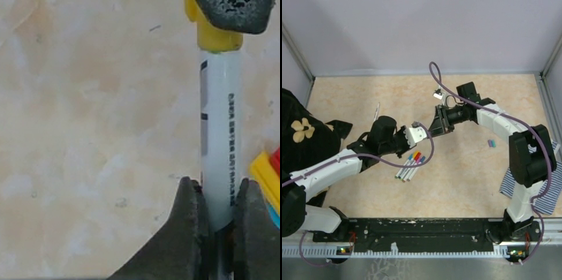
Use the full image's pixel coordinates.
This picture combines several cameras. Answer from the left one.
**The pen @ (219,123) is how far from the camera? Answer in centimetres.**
12.0 centimetres

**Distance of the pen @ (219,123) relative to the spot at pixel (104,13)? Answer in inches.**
8.4 inches

